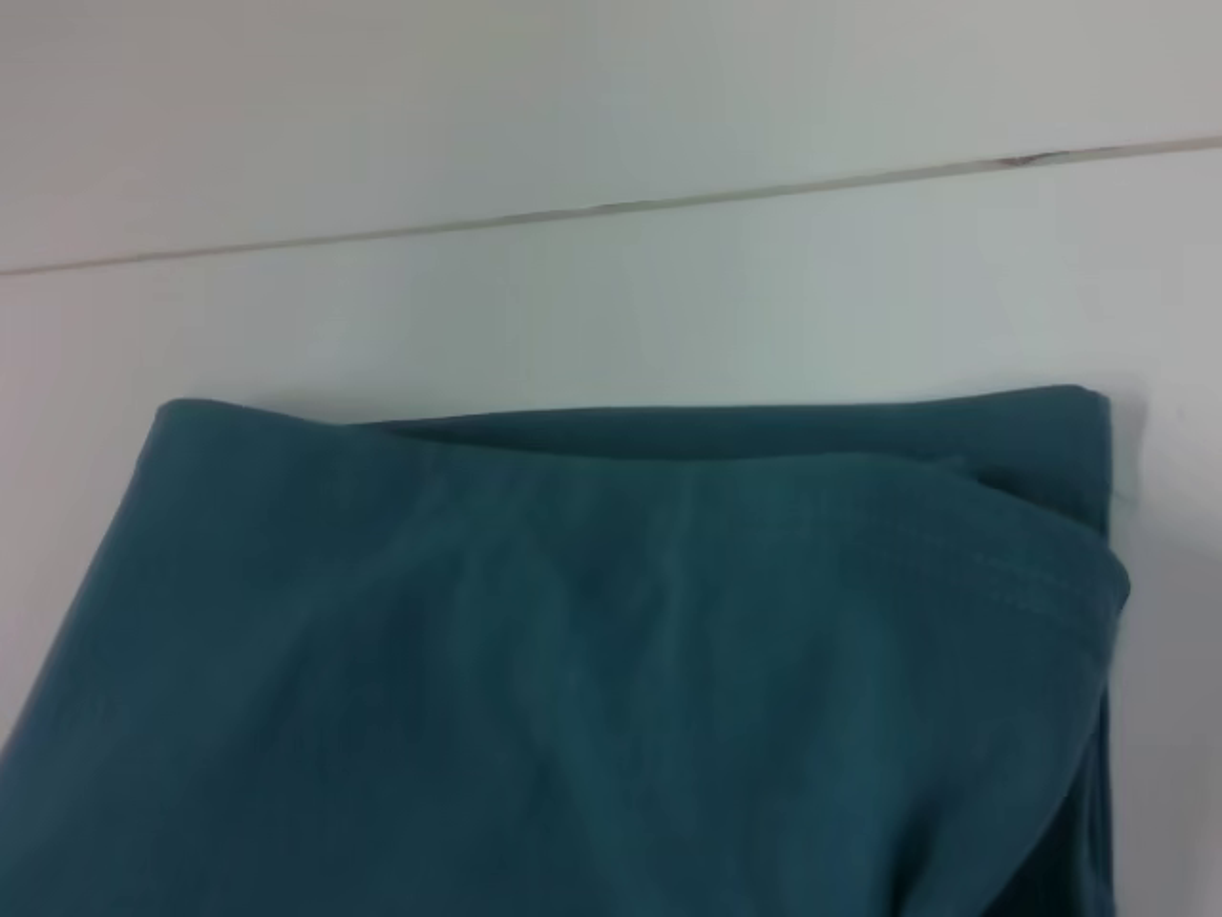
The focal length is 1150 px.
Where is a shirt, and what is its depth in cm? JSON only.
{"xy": [575, 690], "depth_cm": 23.5}
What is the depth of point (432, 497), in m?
0.28
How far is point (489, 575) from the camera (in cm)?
25.8
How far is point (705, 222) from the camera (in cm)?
31.5
